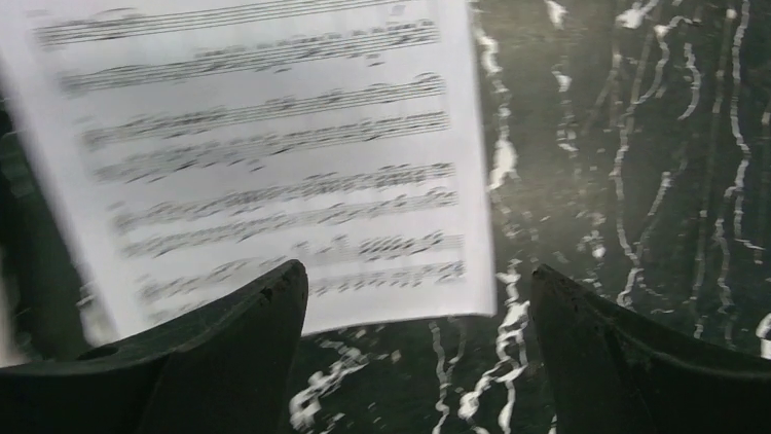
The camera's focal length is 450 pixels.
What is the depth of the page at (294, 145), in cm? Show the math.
True size ≈ 22.4 cm
Edge pixels: (27, 151), (482, 141)
Size in pixels = √((482 - 27)² + (151 - 141)²) = 455 px
Distance = focal length · true size / size in pixels = 450 · 22.4 / 455 = 22.2 cm
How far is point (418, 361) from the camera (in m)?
0.279
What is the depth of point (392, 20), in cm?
21.3
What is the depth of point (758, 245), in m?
0.283
